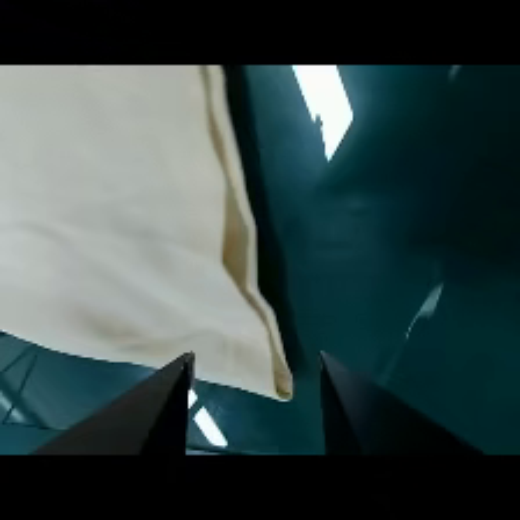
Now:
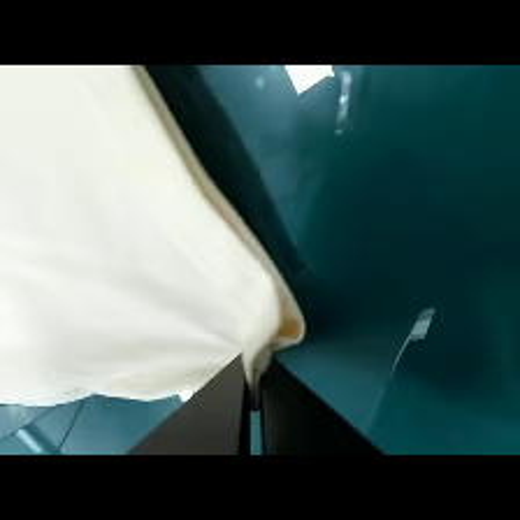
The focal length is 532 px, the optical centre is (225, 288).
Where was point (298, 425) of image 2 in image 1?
on the gripper
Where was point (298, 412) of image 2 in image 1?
on the gripper
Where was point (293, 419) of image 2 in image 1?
on the gripper
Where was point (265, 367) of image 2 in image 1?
on the gripper
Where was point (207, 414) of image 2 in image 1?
on the gripper
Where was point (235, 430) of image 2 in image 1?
on the gripper
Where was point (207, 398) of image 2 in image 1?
on the gripper
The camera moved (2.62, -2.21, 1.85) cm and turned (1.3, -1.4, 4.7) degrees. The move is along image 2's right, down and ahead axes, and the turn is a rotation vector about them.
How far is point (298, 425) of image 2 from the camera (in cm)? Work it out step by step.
Same point in image 1: it moves with the camera, so can't triangulate
Depth ≈ 11.7 cm
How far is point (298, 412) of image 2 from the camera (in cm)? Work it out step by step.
Same point in image 1: it moves with the camera, so can't triangulate
Depth ≈ 12.3 cm
